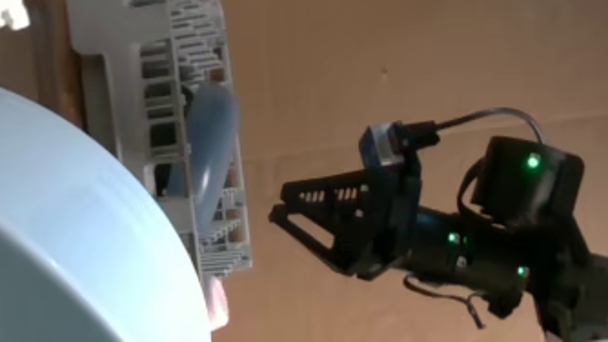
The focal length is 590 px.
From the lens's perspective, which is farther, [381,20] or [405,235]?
[381,20]

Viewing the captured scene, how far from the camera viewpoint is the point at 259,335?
1.059m

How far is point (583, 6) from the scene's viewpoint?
1.047 metres

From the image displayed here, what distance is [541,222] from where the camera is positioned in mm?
491

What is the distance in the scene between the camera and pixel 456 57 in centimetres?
104.9

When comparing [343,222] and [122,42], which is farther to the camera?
[122,42]

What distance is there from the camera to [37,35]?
471 mm

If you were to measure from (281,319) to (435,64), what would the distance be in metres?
0.510

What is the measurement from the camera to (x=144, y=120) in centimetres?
56.0

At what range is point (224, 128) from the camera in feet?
2.287

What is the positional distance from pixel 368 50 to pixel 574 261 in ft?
2.097

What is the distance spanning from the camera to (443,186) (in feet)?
3.449

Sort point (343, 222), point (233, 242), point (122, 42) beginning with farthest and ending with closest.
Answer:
point (233, 242) → point (122, 42) → point (343, 222)

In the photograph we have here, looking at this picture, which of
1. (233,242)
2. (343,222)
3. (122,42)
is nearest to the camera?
(343,222)

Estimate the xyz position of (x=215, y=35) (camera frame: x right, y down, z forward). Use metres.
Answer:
(-0.158, -0.237, 1.046)

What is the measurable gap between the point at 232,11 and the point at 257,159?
0.861 ft

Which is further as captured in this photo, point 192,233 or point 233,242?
point 233,242

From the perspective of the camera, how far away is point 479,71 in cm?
104.9

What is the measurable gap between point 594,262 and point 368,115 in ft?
1.981

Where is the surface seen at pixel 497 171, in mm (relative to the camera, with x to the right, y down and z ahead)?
(147, 2, 490)

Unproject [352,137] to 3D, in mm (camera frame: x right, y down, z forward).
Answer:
(77, -56, 1053)

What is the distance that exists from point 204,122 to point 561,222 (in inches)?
14.32

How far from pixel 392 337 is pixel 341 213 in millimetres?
646
